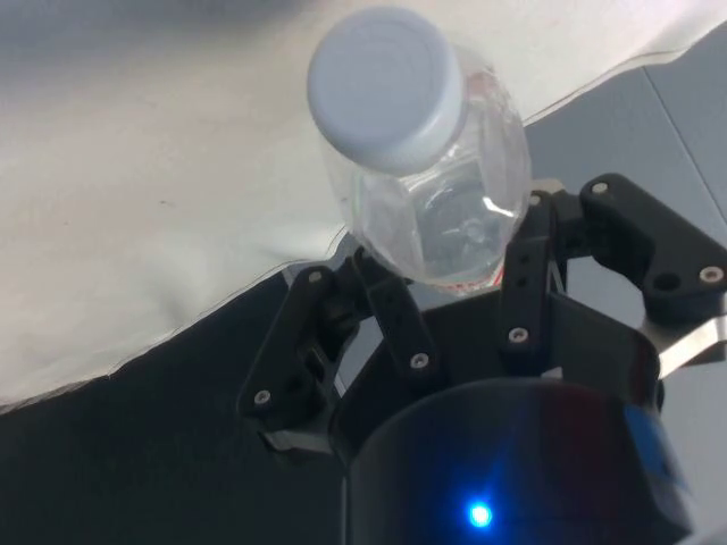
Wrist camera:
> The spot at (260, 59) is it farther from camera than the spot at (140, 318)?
No
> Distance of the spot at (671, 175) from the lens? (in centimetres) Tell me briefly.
The range from the camera to the spot at (671, 175) is 114.5 cm.
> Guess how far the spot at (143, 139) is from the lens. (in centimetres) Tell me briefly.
In this image, the depth of the spot at (143, 139) is roughly 30.1 cm.
